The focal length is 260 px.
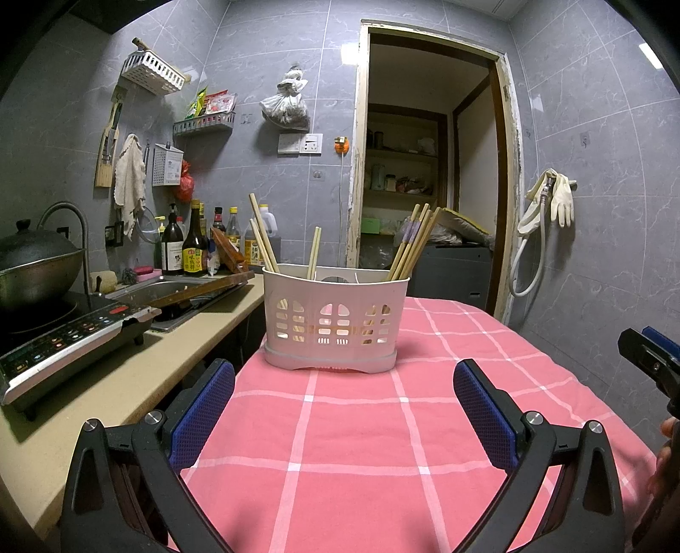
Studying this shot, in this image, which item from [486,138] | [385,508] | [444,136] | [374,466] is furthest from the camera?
[444,136]

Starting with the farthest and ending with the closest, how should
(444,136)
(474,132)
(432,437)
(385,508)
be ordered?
(444,136) > (474,132) > (432,437) > (385,508)

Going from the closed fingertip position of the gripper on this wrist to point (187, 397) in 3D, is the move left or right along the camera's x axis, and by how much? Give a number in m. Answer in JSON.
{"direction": "left", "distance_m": 0.054}

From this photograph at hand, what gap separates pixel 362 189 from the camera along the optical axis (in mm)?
979

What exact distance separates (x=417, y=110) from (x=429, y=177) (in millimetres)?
663

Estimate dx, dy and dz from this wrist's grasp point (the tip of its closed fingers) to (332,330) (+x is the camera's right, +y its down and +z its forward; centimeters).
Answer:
(-1.1, 1.8, 18.7)

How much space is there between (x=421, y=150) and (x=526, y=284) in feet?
5.37

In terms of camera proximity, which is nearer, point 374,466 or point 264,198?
point 374,466

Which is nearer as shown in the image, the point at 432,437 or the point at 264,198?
the point at 432,437

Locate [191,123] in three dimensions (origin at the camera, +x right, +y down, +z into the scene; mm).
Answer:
(-601, -654, 767)

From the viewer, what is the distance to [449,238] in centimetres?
142.5

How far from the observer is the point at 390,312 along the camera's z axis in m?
0.33

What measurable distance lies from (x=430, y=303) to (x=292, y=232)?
59.1 cm

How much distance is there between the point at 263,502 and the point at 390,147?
2.45 metres

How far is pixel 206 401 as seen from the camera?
3.13 inches

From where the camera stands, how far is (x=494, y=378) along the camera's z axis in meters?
0.31

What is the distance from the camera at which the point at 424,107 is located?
1.88 meters

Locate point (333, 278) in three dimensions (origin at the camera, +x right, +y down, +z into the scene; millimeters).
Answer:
(-11, -13, 374)

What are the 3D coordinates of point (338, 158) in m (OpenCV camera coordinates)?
(-0.011, -0.492, 0.912)

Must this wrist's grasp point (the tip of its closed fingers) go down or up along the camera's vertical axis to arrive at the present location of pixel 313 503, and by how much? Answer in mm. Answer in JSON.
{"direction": "down", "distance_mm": 119}

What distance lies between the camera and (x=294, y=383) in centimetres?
30.1

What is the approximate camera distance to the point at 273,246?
35.67 inches

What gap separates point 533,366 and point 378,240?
76.57 inches

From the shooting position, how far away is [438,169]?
203.7 cm

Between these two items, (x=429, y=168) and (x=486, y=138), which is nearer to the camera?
(x=486, y=138)

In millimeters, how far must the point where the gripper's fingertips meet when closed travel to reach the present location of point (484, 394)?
73

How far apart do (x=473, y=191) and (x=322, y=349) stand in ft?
5.93
